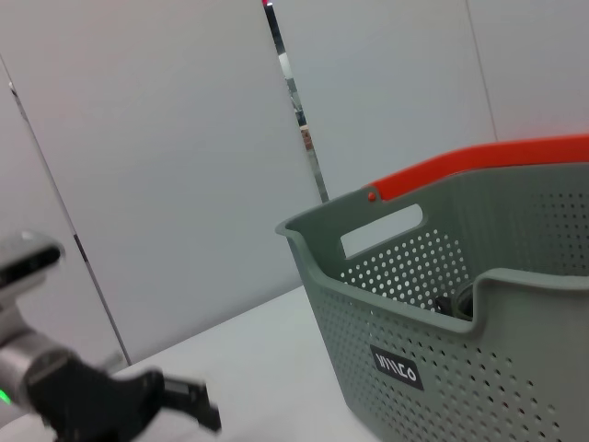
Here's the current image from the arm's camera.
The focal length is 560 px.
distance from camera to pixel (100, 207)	849 mm
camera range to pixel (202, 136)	892 mm
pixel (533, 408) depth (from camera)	292 mm
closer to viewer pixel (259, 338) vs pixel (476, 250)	pixel (476, 250)
